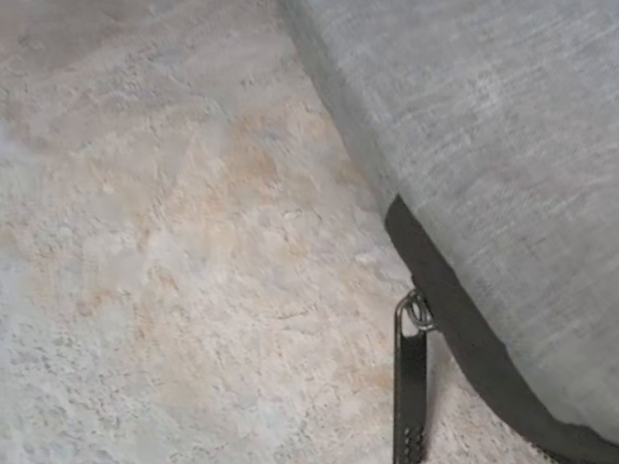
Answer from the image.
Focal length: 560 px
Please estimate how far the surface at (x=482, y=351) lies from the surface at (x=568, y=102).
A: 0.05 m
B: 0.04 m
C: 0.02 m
A
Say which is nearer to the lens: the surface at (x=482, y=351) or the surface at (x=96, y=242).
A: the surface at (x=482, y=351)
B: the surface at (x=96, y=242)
A
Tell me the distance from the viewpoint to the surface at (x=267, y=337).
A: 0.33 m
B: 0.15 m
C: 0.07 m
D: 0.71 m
B
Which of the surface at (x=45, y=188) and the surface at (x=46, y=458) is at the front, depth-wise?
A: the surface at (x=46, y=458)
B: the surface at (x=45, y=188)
A
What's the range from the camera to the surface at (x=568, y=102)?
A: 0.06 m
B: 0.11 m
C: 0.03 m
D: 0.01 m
B
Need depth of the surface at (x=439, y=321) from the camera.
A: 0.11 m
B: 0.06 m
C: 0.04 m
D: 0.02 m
A
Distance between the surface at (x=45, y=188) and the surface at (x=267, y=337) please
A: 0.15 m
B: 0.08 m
B
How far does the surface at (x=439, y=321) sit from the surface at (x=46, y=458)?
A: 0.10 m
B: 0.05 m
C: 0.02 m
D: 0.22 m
A
